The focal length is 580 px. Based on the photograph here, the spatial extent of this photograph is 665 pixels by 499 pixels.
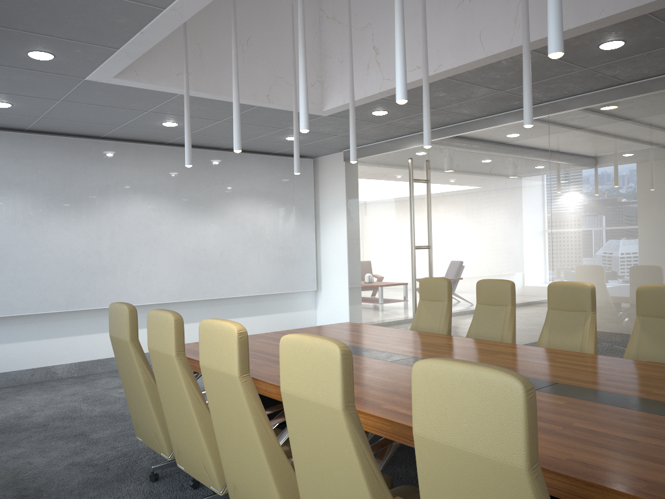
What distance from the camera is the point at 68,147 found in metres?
8.19

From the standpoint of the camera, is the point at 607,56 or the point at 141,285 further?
the point at 141,285

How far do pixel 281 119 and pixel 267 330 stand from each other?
423cm

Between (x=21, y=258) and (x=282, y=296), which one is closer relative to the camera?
(x=21, y=258)

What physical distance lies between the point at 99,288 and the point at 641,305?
7.01 meters

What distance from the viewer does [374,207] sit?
9.75 meters

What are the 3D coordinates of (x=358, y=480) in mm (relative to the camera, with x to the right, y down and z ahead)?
(103, 906, 2261)

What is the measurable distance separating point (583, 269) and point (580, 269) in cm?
3

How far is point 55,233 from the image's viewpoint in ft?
26.5

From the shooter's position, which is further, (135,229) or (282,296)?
(282,296)

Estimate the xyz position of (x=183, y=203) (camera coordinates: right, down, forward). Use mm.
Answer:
(-2395, -736, 9253)

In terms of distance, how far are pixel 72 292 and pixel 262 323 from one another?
3.36 metres

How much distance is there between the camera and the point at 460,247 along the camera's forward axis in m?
8.33

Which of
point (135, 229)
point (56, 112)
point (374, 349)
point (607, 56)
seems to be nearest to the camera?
point (374, 349)

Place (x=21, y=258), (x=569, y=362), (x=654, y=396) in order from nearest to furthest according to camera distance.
(x=654, y=396), (x=569, y=362), (x=21, y=258)

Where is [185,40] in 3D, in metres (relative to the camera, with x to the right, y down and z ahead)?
(-1.48, -2.10, 5.78)

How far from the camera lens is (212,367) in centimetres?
306

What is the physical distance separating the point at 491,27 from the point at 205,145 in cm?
552

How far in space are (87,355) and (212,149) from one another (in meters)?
3.85

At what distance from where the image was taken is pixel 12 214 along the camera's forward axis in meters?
7.74

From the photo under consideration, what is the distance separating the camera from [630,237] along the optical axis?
6.46 metres

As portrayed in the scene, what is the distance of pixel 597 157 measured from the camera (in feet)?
22.1

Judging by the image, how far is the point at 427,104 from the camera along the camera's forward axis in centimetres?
504
